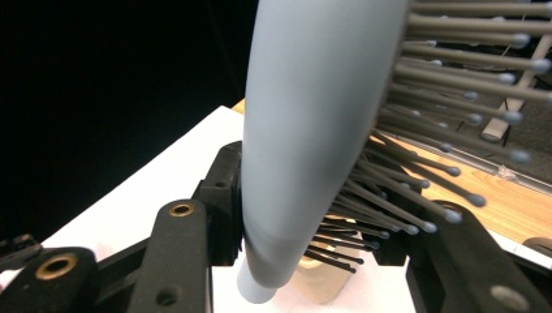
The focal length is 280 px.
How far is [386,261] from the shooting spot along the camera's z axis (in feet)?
0.28

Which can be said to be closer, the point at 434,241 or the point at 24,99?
the point at 434,241

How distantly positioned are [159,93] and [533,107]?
5.365 feet

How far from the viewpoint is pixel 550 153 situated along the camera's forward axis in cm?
110.3

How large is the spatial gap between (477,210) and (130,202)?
504mm

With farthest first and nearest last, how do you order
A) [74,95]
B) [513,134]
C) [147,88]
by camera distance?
[513,134]
[147,88]
[74,95]

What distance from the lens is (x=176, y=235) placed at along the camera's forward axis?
0.06m

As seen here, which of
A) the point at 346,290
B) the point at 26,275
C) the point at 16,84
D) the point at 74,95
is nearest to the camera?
the point at 26,275

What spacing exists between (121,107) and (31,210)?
452 millimetres

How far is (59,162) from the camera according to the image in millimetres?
955

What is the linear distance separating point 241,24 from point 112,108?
700 mm

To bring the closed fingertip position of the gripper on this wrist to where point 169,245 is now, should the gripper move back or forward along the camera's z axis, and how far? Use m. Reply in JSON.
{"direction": "back", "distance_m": 0.052}

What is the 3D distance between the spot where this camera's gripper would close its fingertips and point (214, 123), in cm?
47.4

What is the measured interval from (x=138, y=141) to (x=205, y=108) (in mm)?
342

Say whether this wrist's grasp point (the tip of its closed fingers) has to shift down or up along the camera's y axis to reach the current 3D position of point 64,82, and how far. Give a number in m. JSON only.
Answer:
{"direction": "up", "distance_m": 0.241}

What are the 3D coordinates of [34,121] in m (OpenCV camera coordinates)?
(-0.749, -0.107, 0.873)

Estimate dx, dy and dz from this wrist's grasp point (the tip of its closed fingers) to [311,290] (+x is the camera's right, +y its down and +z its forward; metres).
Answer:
(0.025, 0.117, 0.149)

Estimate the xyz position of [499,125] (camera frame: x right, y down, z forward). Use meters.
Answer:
(0.960, -0.130, 1.204)

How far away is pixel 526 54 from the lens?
3.970ft

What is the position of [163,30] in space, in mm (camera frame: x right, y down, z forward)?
(-427, -477, 1071)

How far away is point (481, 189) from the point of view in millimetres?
373

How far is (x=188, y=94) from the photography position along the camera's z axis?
4.065 ft

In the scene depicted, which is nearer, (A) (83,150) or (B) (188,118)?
(A) (83,150)

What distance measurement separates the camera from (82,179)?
1.03 meters

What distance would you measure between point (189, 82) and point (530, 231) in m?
1.19

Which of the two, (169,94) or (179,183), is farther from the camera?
(169,94)

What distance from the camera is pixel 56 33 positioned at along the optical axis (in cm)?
84.0
